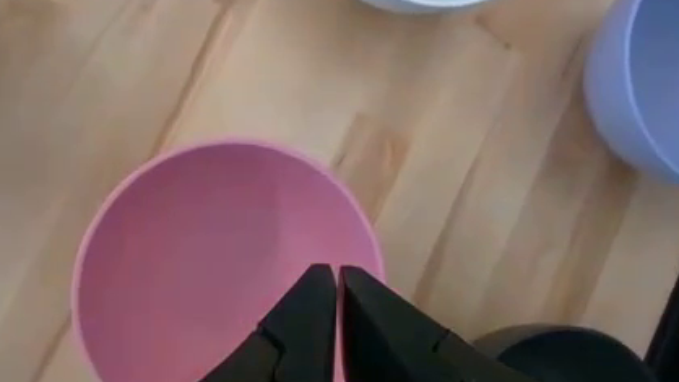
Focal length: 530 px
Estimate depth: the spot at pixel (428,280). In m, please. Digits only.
0.353

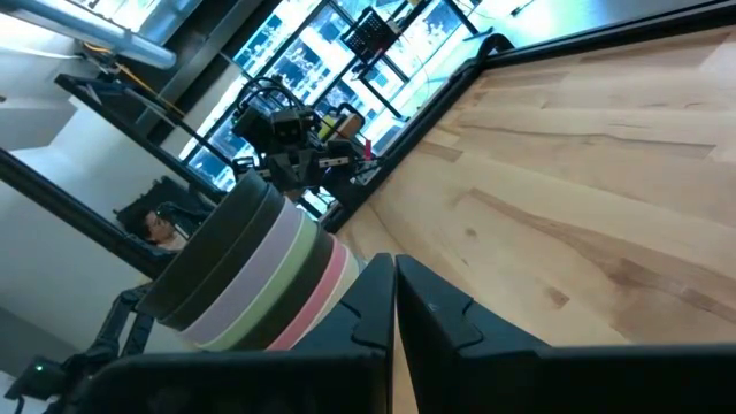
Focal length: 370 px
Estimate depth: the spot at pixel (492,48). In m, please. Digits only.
0.720

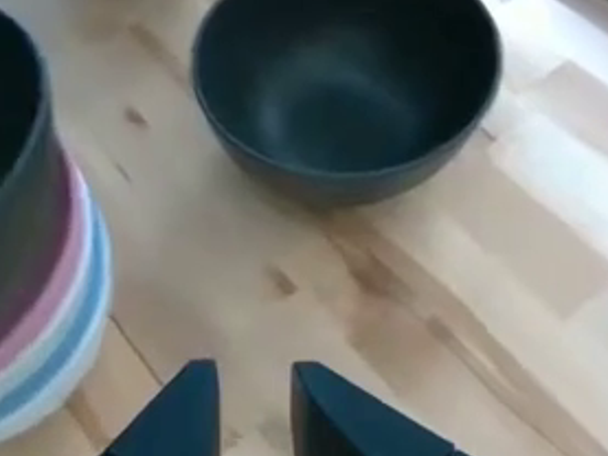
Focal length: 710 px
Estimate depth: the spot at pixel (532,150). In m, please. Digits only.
0.420

